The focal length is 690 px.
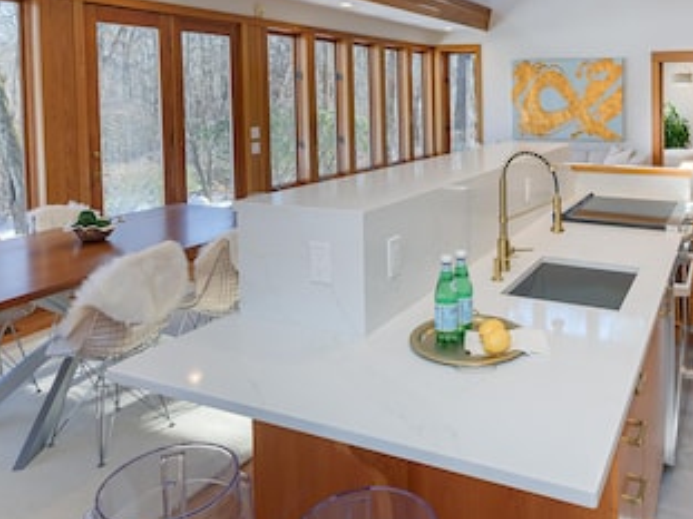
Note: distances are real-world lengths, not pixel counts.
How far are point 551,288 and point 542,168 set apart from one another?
100 centimetres

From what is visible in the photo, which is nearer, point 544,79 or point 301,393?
point 301,393

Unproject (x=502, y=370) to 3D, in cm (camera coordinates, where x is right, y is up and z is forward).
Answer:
(35, -24, 153)

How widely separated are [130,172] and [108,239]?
5.43 ft

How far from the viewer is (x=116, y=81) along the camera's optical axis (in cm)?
507

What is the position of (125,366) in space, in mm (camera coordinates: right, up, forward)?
(-496, -239, 1716)

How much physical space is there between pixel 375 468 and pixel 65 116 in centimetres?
385

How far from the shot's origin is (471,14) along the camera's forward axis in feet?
27.4

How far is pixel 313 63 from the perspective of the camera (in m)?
6.82

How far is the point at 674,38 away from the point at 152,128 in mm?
6311

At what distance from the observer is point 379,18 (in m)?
7.82

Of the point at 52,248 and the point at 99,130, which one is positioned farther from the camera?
the point at 99,130

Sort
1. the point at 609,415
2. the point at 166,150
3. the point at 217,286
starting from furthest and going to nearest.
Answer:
1. the point at 166,150
2. the point at 217,286
3. the point at 609,415

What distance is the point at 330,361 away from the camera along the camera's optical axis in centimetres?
163

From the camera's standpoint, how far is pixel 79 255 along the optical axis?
135 inches

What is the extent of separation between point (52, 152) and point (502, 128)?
20.3 ft

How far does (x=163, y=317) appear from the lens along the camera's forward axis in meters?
3.08

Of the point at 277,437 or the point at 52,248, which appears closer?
the point at 277,437

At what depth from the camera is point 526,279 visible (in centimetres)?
230

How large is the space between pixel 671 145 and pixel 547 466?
9.63 metres

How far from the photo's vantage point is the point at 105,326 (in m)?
2.97

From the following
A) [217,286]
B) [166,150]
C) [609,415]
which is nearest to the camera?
[609,415]

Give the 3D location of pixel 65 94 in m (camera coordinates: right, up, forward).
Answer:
(-1.77, 1.08, 4.67)
